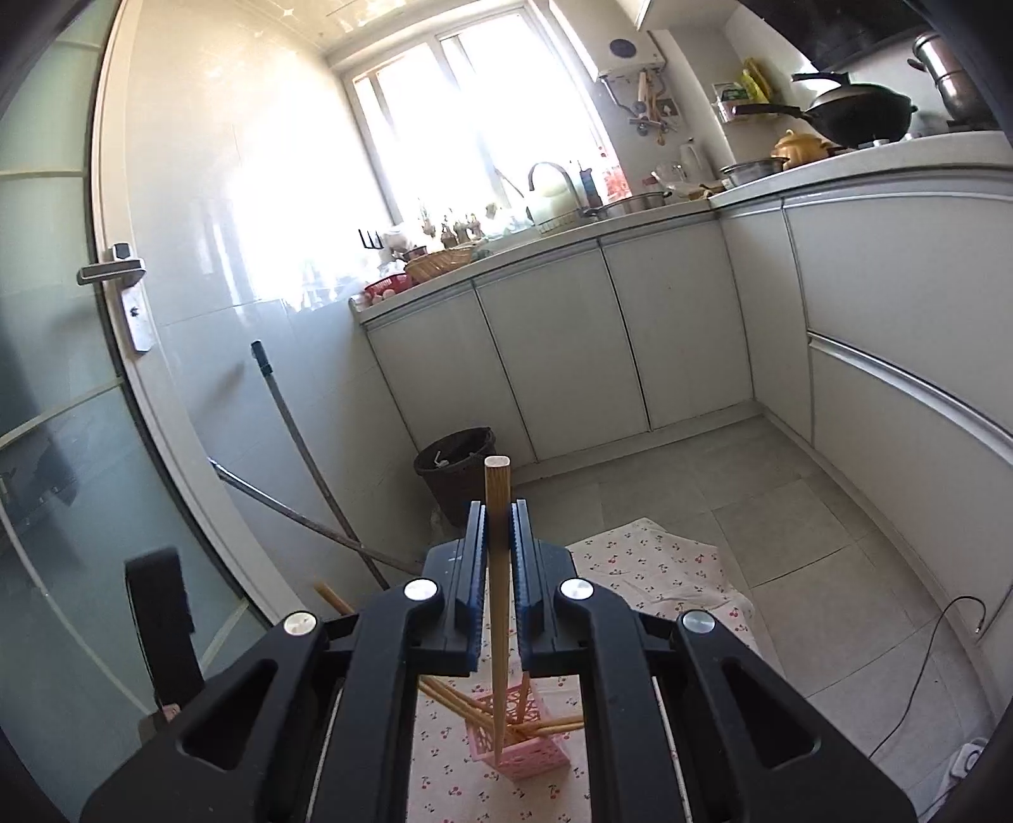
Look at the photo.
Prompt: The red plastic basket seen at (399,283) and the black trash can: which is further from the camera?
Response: The red plastic basket.

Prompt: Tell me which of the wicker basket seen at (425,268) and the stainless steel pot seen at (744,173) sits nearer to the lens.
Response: The stainless steel pot.

